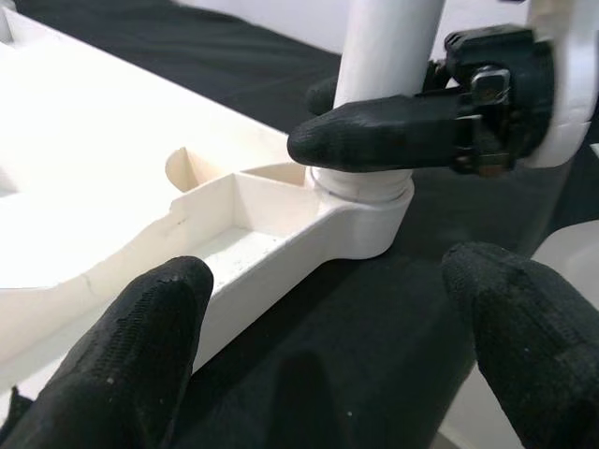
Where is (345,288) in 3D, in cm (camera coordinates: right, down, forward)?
(2.2, 3.3, 19.4)

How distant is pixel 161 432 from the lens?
0.218 ft

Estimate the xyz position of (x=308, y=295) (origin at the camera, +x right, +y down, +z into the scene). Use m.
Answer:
(0.002, 0.036, 0.188)

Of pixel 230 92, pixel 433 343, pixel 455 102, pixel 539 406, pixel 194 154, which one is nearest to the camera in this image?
pixel 539 406

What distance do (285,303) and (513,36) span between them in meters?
0.141

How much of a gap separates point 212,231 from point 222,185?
2.4 cm

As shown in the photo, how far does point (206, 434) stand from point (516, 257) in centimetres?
11.5

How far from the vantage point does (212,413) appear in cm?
13.7

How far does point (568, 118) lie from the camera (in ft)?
0.400

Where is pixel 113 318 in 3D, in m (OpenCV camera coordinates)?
(-0.034, 0.017, 0.068)

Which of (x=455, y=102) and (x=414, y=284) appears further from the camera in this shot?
(x=414, y=284)

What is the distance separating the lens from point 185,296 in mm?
81

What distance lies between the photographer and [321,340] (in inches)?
6.60

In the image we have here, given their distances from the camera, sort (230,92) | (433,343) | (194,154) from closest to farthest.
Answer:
(433,343), (194,154), (230,92)

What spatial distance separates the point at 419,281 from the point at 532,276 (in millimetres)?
132

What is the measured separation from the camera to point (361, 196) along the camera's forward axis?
6.99 inches

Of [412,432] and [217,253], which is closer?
[412,432]

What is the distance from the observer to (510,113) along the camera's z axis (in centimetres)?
12.9

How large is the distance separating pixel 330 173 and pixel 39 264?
0.150 metres

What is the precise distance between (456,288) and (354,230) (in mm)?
100

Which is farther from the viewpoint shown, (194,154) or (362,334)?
(194,154)

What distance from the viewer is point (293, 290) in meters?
0.189

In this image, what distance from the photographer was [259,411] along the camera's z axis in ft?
0.460
